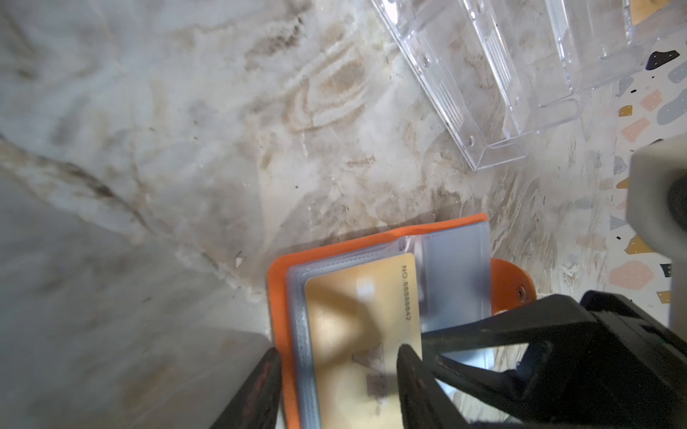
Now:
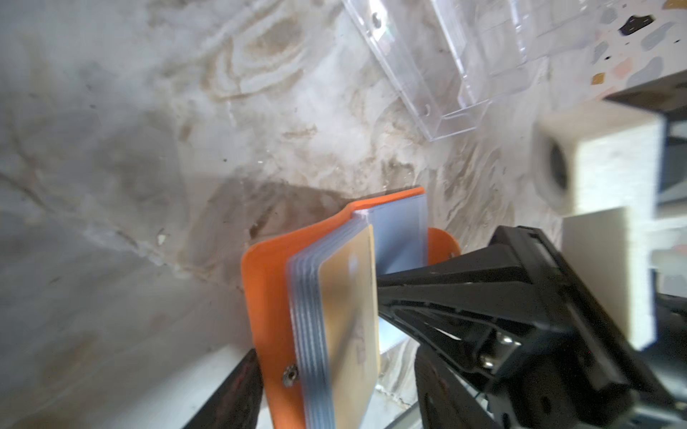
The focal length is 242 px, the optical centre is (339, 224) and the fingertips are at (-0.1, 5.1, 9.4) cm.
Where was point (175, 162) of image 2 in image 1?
[256, 189]
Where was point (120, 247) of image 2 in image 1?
[203, 269]
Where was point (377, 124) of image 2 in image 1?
[427, 154]
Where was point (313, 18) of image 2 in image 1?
[374, 61]
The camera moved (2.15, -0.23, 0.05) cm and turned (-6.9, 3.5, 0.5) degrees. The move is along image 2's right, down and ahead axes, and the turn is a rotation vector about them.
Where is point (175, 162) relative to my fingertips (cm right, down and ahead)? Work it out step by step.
Match in image 1: (256, 189)
Lens distortion: small
Without the rotation = (256, 189) rotated by (6.9, -3.5, -0.5) degrees = (236, 158)
Shift in x = 236 - 175 = 61 px
Pixels from centre = 236 - 339 = -103 px
Depth = (focal length * move right - pixels from centre * move ahead) / shift = (242 * 2.15 - (-103) * 0.05) / 61 = (520.3 - (-5.15)) / 61 = 525.45 / 61 = 8.6 cm
Right of the camera = (x - centre x) * depth / focal length = (175 - 339) * 8.6 / 242 = -5.8 cm
Down from the camera = (y - centre y) * depth / focal length = (162 - 224) * 8.6 / 242 = -2.2 cm
From the fingertips = (right, down, depth) - fingertips = (-5.8, -2.2, 8.6) - (-0.1, 5.1, 9.4) = (-5.7, -7.3, -0.8) cm
Between the fingers? no
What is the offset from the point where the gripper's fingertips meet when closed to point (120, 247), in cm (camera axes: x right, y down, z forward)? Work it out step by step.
Match in image 1: (203, 269)
Lens distortion: small
Without the rotation = (203, 269) rotated by (6.9, -3.5, -0.5) degrees = (185, 242)
Shift in x = 185 - 120 = 65 px
Pixels from centre = 185 - 339 = -154 px
Depth = (focal length * move right - pixels from centre * move ahead) / shift = (242 * 2.15 - (-154) * 0.05) / 65 = (520.3 - (-7.7)) / 65 = 528 / 65 = 8.1 cm
Right of the camera = (x - centre x) * depth / focal length = (120 - 339) * 8.1 / 242 = -7.3 cm
Down from the camera = (y - centre y) * depth / focal length = (247 - 224) * 8.1 / 242 = 0.8 cm
From the fingertips = (right, down, depth) - fingertips = (-7.3, 0.8, 8.1) - (-0.1, 5.1, 9.4) = (-7.2, -4.3, -1.3) cm
Between the fingers? no
